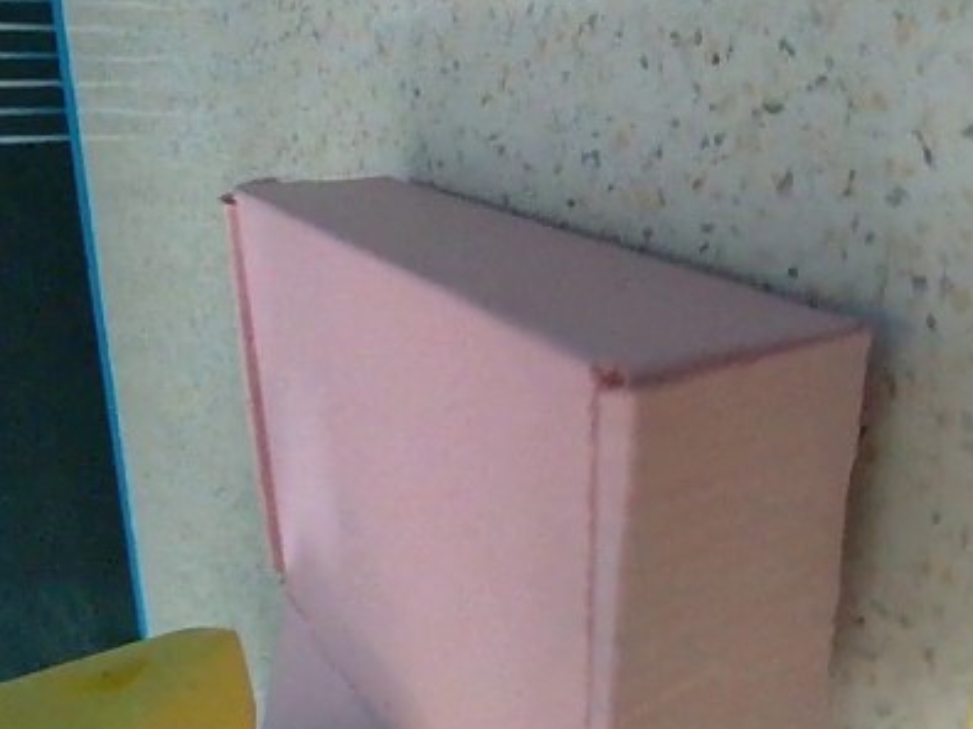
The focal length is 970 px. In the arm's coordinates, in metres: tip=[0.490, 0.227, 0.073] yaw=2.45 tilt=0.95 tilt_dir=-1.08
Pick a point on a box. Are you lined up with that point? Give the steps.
Box: pixel (518, 506)
Spot straight below the gripper: (962, 530)
Error right in the image: about -0.035 m
Error up in the image: about 0.005 m
Image right, in the arm's axes = (cos(yaw), sin(yaw)) = (cos(2.45), sin(2.45)) = (-0.770, 0.638)
Image up, in the arm's axes = (-sin(yaw), cos(yaw)) = (-0.638, -0.770)
Move = error right * image right + error up * image up = -0.035 * (-0.770, 0.638) + 0.005 * (-0.638, -0.770) = (0.024, -0.026) m
New position = tip + move = (0.490, 0.227) + (0.024, -0.026) = (0.514, 0.201) m
Distance to move = sqrt(0.024^2 + (-0.026)^2) = 0.035 m
Lined up (within 0.02 m)? 0.035 >= 0.02, so no
